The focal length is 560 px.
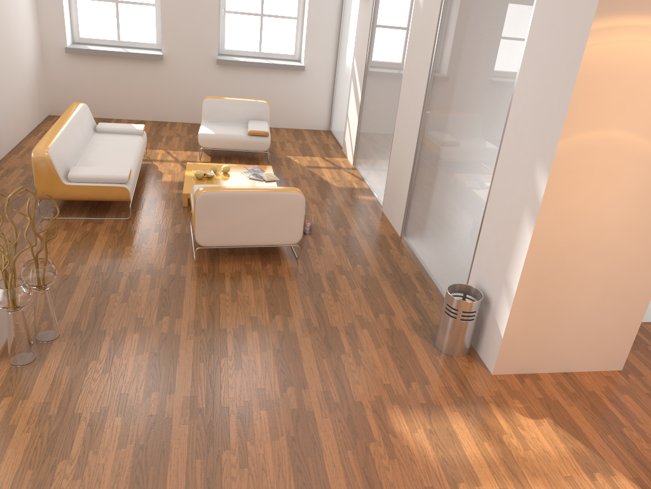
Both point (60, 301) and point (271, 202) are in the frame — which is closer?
point (60, 301)

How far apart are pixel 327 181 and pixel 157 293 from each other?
3199 millimetres

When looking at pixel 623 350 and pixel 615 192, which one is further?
pixel 623 350

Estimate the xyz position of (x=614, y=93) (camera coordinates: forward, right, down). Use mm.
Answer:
(3035, 1556, -813)

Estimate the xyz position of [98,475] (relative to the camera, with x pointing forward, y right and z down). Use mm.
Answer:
(2762, -1110, 1129)

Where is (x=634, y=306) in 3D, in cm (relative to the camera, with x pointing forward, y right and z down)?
(375, 206, 41)

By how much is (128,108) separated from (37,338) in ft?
18.8

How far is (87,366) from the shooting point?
3.47 m

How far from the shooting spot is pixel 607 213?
3.38 metres

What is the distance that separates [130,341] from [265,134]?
13.3 feet

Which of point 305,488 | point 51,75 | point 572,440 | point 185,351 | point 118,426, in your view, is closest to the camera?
point 305,488

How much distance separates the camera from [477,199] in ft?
13.4

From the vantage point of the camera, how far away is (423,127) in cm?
517

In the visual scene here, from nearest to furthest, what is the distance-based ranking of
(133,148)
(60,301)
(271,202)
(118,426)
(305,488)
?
1. (305,488)
2. (118,426)
3. (60,301)
4. (271,202)
5. (133,148)

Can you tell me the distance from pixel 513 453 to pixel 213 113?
19.3 feet

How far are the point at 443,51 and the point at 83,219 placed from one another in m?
3.60

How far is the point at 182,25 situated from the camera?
8181mm

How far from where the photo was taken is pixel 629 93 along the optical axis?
3050mm

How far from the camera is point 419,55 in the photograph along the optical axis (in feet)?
17.1

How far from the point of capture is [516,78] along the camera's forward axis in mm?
3562

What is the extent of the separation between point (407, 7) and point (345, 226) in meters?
2.26

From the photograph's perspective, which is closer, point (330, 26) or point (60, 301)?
point (60, 301)

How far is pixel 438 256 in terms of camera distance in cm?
478
